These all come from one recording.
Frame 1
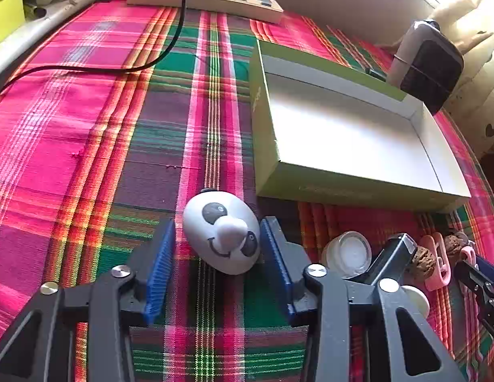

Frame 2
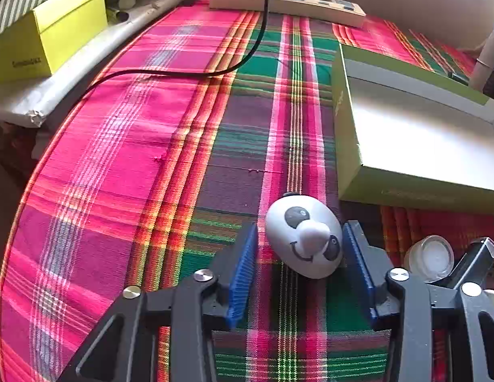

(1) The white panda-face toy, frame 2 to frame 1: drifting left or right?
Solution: left
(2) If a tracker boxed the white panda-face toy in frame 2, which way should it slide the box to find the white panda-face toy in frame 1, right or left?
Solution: left
